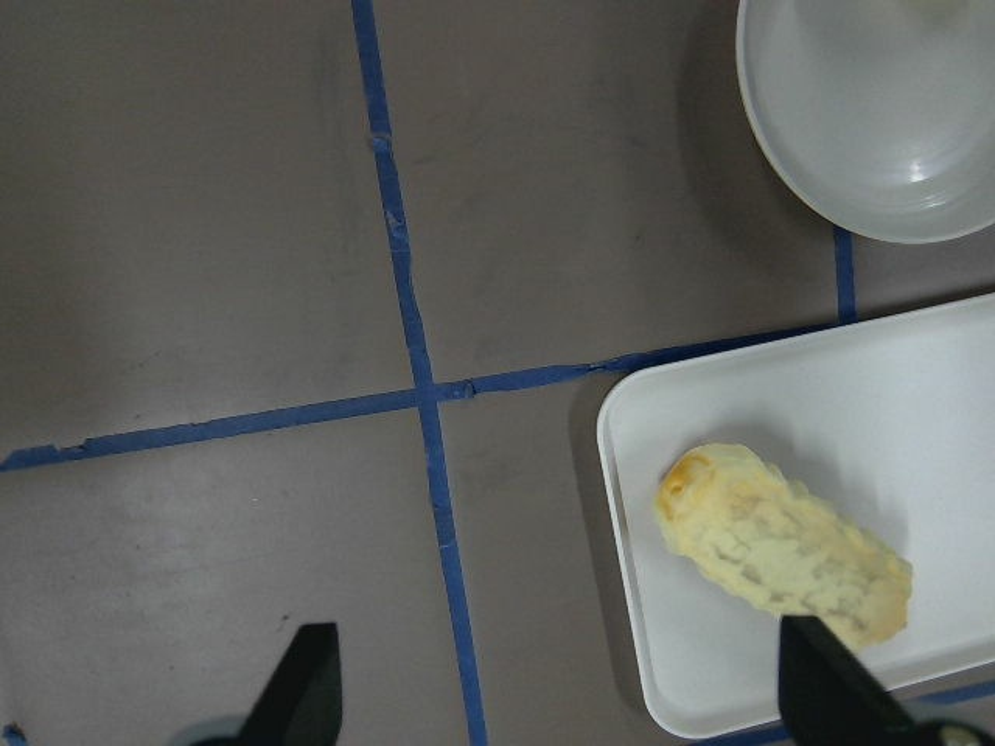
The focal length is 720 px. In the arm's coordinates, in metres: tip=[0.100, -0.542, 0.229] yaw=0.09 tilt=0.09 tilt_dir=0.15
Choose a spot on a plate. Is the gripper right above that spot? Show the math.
Plate: at (868, 97)
Where the gripper would land: (485, 444)
Error right in the picture ~ 0.207 m
Error up in the picture ~ 0.183 m
Picture right, in the arm's axes = (cos(yaw), sin(yaw)) = (cos(0.09), sin(0.09)) = (0.996, 0.090)
Picture up, in the arm's axes = (-sin(yaw), cos(yaw)) = (-0.090, 0.996)
Move = error right * picture right + error up * picture up = 0.207 * (0.996, 0.090) + 0.183 * (-0.090, 0.996) = (0.190, 0.201) m
Goal = tip + move = (0.100, -0.542) + (0.190, 0.201) = (0.290, -0.341) m
Distance to move = sqrt(0.190**2 + 0.201**2) = 0.277 m
Lined up (within 0.02 m)? 0.277 >= 0.02, so no
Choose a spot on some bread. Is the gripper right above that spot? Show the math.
Bread: at (757, 535)
Where the gripper would land: (485, 444)
Error right in the picture ~ 0.137 m
Error up in the picture ~ -0.044 m
Picture right, in the arm's axes = (cos(yaw), sin(yaw)) = (cos(0.09), sin(0.09)) = (0.996, 0.090)
Picture up, in the arm's axes = (-sin(yaw), cos(yaw)) = (-0.090, 0.996)
Move = error right * picture right + error up * picture up = 0.137 * (0.996, 0.090) + (-0.044) * (-0.090, 0.996) = (0.140, -0.031) m
Goal = tip + move = (0.100, -0.542) + (0.140, -0.031) = (0.240, -0.573) m
Distance to move = sqrt(0.140**2 + (-0.031)**2) = 0.143 m
Lined up (within 0.02 m)? 0.143 >= 0.02, so no
